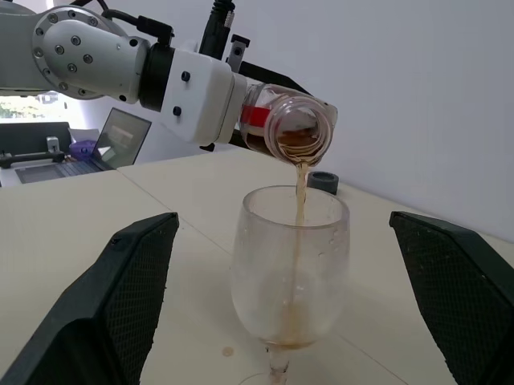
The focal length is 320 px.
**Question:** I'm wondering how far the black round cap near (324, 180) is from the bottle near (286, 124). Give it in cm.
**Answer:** About 48.1 cm

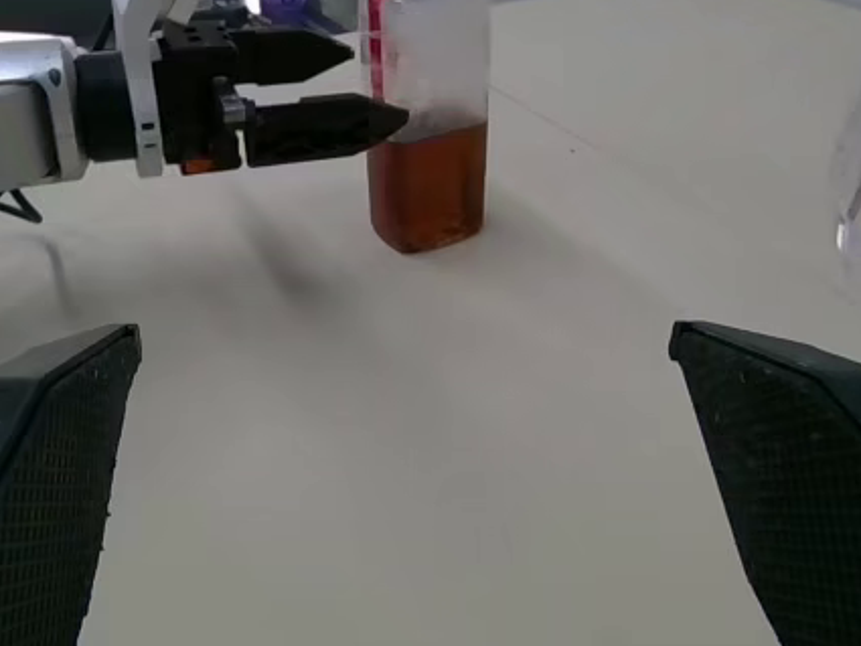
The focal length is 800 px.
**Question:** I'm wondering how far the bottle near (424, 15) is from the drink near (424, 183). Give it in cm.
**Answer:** About 8.3 cm

